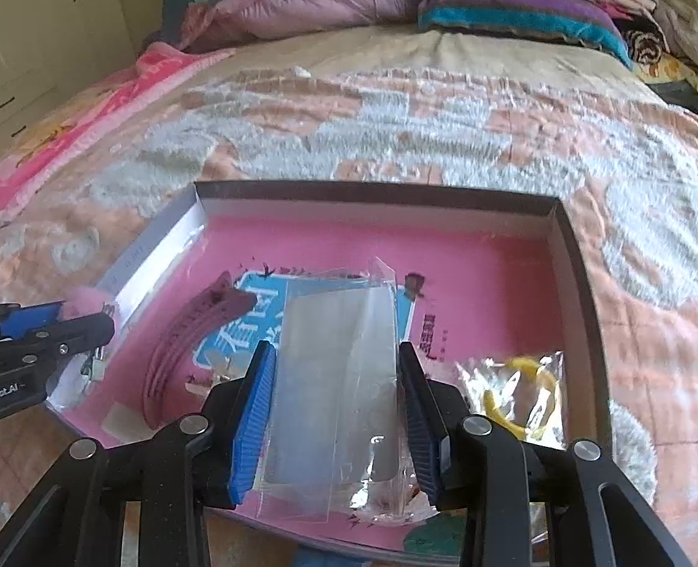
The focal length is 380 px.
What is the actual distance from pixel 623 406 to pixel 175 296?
0.30 meters

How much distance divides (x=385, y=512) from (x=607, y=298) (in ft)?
0.65

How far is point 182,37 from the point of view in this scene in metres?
1.00

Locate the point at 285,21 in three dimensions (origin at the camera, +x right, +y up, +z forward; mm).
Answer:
(-197, 830, 984)

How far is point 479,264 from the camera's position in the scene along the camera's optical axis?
247mm

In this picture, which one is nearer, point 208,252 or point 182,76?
point 208,252

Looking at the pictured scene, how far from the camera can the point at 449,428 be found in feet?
0.26

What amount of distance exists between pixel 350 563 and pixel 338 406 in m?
0.07

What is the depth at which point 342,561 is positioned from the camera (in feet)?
0.39

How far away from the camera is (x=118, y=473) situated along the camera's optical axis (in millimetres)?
60

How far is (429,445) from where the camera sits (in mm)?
76

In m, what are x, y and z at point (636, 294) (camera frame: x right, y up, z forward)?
(0.199, -0.012, 0.206)

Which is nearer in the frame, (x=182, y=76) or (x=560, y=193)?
(x=560, y=193)

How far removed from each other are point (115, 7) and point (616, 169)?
3.11 meters

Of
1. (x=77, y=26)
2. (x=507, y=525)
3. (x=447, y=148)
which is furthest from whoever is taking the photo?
(x=77, y=26)

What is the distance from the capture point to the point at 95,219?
1.149ft

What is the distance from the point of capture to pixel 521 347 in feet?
0.65
